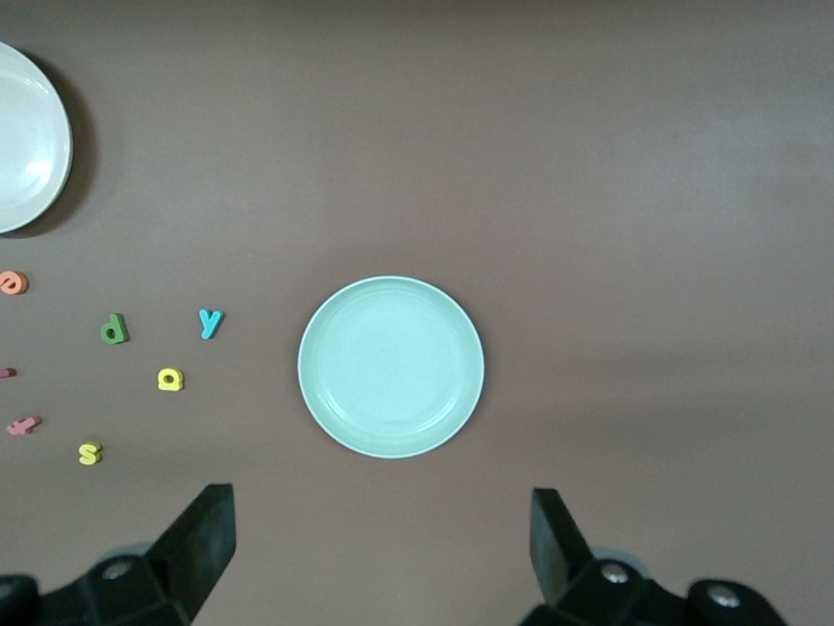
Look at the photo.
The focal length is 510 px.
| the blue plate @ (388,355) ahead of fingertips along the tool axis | 15.5 inches |
